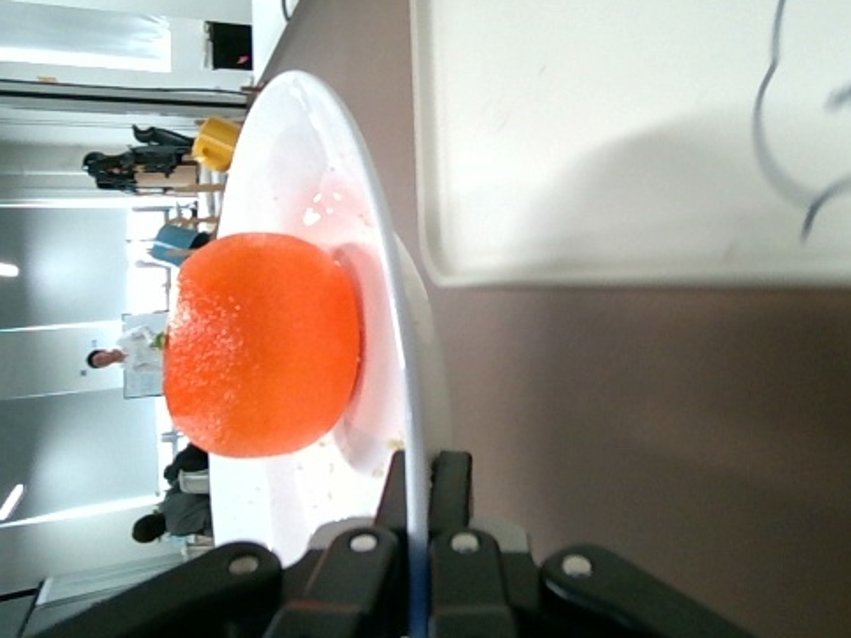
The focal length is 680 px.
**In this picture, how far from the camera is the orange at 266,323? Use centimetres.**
19.4

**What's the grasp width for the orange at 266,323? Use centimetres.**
5.6

